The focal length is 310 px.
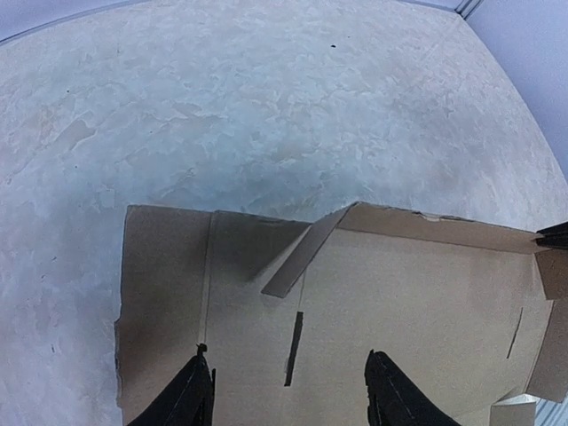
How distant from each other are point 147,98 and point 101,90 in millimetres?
54

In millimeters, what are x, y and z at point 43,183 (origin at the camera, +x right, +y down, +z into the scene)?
(-213, -27, 220)

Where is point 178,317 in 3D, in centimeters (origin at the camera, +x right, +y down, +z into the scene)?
(-6.5, 6.4, 17.8)

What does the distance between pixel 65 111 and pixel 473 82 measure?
599 millimetres

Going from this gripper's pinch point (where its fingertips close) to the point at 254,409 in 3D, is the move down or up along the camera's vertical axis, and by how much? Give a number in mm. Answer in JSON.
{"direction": "down", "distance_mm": 86}

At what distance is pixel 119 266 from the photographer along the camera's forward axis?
22.0 centimetres

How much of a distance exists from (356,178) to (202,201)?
0.15 m

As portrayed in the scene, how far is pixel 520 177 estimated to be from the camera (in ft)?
1.31

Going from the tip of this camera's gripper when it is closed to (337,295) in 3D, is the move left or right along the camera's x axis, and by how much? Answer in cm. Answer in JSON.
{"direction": "right", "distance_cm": 3.5}

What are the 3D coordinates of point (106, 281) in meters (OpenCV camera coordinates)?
(-0.139, 0.053, 0.213)

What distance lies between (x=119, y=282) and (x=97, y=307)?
27mm

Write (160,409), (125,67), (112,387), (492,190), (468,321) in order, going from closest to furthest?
1. (160,409)
2. (112,387)
3. (468,321)
4. (125,67)
5. (492,190)

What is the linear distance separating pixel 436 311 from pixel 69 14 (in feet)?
1.79

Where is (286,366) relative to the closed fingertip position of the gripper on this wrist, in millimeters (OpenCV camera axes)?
(-1, 54, 104)

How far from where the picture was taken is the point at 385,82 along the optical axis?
36.9 cm

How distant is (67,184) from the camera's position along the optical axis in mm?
226

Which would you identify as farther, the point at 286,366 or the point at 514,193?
the point at 514,193

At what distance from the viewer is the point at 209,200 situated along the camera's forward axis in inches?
10.14

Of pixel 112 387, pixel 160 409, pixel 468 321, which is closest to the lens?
pixel 160 409

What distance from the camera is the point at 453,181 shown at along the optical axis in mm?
345

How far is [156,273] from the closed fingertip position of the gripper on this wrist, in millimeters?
114

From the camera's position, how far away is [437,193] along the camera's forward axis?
0.33m

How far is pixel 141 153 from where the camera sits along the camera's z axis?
0.25 meters

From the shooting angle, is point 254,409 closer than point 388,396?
No

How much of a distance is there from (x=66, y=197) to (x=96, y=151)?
0.164 feet

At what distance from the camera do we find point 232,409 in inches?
7.27

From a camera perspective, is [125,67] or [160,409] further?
[125,67]
